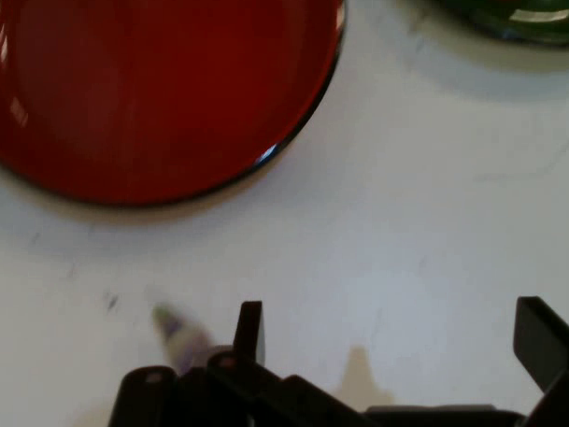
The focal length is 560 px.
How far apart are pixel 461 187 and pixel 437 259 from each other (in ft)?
0.161

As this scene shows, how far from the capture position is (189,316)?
0.330 m

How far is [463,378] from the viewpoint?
0.326 metres

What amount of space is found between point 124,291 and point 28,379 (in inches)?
2.77

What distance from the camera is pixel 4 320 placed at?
12.88 inches

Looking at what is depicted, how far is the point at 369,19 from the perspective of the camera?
0.383 meters

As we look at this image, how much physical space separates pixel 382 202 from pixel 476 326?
9.2 centimetres

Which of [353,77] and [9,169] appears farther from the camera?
[353,77]

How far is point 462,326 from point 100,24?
29.2 cm

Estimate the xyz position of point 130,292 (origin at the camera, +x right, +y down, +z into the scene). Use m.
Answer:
(-0.091, 0.047, 0.333)

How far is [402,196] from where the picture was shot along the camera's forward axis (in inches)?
13.89

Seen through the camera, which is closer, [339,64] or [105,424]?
[105,424]

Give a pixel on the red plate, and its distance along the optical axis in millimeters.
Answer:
(150, 96), 356 millimeters

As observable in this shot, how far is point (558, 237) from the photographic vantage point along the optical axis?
1.144ft

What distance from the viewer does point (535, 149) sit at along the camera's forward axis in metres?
0.364

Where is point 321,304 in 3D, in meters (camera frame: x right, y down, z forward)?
(0.022, 0.054, 0.334)

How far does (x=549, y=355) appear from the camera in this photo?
0.146m
